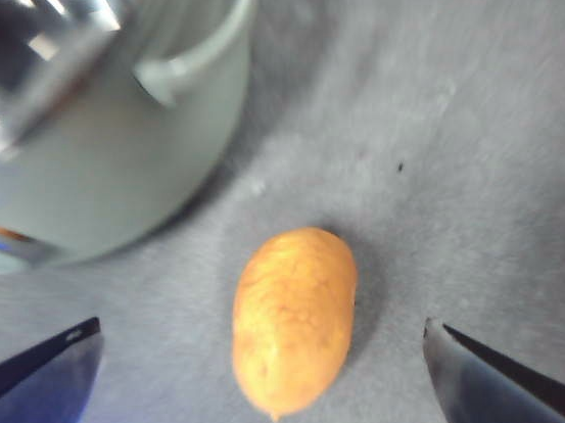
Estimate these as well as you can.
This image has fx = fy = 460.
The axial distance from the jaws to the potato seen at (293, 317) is 5.7 centimetres.
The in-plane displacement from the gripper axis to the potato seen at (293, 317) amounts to 1.2 centimetres right and 2.9 centimetres down.
